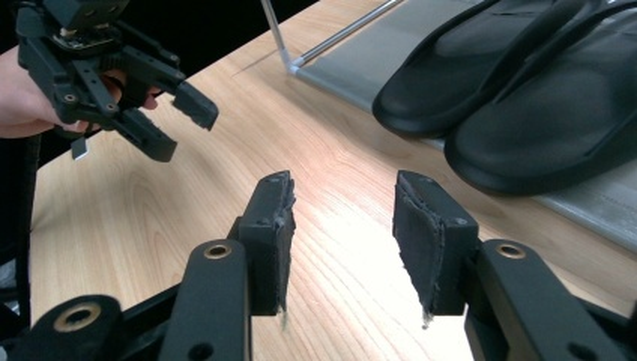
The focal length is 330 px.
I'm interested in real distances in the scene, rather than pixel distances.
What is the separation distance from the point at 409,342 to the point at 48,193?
0.46 meters

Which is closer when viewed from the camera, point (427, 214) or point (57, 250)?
point (427, 214)

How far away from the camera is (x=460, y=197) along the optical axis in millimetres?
256

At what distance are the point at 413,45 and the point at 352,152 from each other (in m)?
0.18

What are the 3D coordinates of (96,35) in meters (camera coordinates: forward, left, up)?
(0.242, 0.165, 0.108)

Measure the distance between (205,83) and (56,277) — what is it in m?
0.31

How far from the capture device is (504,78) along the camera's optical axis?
0.27 metres

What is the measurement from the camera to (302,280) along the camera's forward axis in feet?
0.81

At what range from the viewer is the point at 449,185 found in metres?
0.27

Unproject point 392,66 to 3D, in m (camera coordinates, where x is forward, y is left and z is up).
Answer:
(0.383, -0.088, 0.133)

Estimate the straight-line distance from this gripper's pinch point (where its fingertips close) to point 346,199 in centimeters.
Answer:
17.3

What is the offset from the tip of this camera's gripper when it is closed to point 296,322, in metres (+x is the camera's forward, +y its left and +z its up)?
(0.115, 0.023, -0.093)

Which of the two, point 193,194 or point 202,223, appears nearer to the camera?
point 202,223

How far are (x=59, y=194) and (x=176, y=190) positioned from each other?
17.9 centimetres

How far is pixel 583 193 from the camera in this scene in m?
0.23

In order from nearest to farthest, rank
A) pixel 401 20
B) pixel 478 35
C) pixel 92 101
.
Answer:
pixel 92 101 → pixel 478 35 → pixel 401 20

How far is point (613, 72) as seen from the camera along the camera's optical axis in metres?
0.26

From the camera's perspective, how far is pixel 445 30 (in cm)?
32.4

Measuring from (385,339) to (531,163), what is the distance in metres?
0.15

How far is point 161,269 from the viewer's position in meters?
0.29

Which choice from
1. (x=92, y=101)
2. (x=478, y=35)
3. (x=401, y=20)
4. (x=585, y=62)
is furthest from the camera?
(x=401, y=20)

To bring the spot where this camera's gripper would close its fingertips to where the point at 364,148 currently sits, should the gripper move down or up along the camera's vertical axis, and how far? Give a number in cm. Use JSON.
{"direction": "up", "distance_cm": 3.8}

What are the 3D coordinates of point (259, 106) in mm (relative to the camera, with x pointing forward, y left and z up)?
(412, 74, 93)

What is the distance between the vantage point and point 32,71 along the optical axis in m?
0.22

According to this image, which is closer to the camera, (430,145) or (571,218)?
(571,218)

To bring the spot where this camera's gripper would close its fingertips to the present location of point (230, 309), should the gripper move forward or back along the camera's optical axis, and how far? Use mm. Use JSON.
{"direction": "back", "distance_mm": 57}

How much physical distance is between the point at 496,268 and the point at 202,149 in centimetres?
36.9
